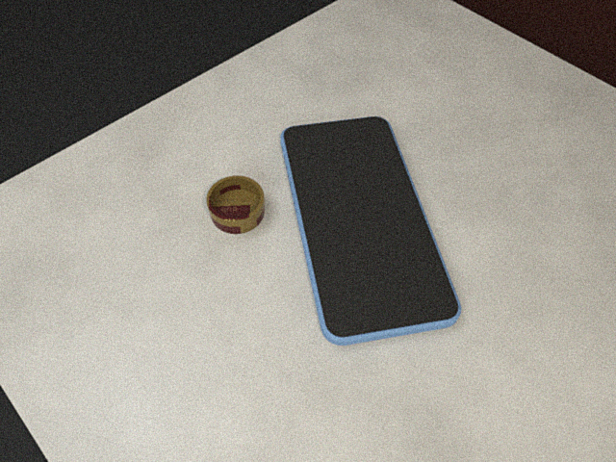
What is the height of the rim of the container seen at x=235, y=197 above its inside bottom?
1.1 cm

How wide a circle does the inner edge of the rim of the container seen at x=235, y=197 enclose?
3.0 cm

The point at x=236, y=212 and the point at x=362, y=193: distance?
7.9 cm

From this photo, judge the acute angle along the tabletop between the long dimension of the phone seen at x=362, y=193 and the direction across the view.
79°

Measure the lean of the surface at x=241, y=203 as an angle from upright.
90°

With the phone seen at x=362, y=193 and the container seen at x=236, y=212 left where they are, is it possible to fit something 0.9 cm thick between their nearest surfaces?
Yes

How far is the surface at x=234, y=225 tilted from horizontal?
89°

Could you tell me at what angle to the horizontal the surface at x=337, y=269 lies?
0°

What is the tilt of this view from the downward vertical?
34°

